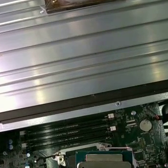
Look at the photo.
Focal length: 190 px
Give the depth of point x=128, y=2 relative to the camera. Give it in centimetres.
approx. 38.4cm

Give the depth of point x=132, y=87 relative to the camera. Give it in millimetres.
approx. 185mm

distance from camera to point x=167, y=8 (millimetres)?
approx. 378mm

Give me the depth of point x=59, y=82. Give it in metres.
approx. 0.371m

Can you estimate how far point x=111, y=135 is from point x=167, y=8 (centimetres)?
approx. 26.6cm

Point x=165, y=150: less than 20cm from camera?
no

